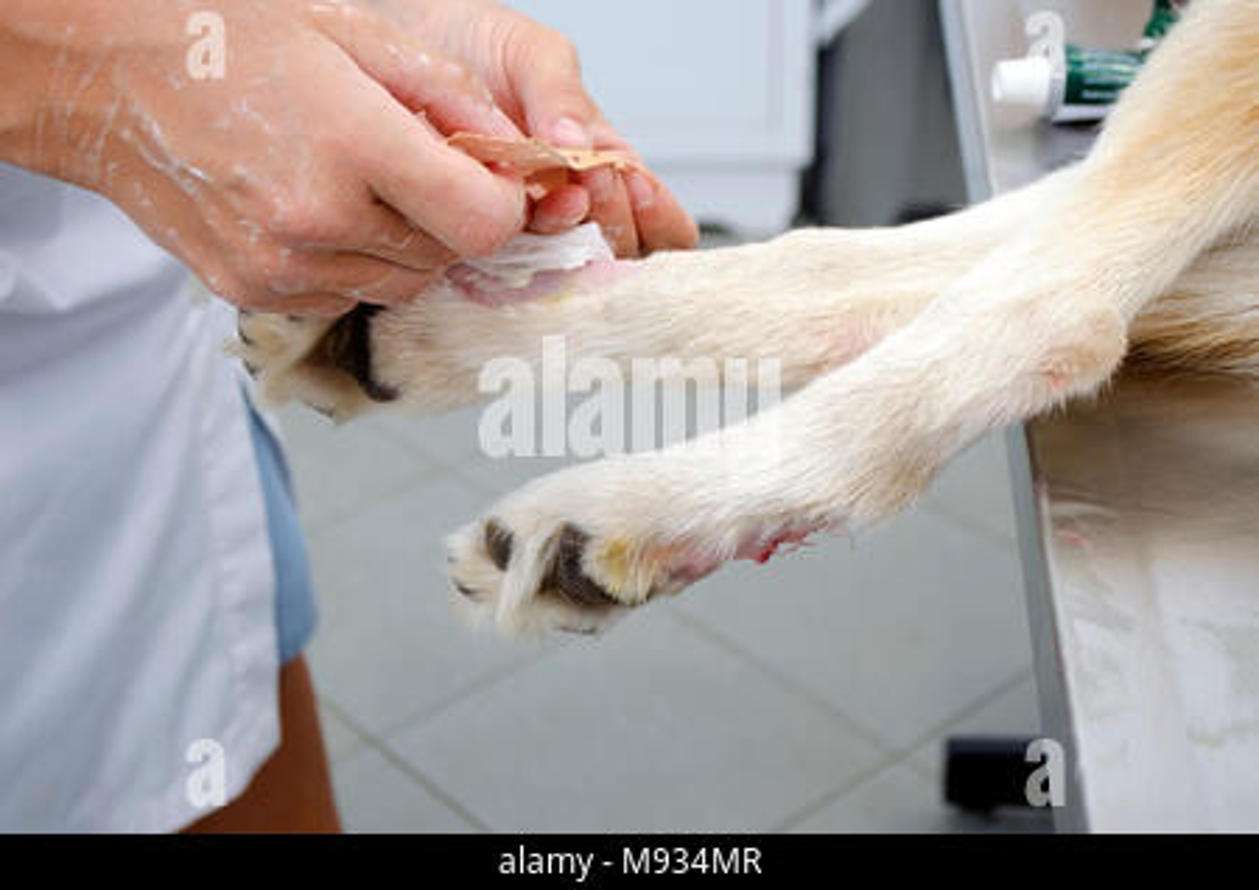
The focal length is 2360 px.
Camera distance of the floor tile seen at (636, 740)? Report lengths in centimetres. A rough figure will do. 194 cm
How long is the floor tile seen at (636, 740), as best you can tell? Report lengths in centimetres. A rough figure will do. 40 cm
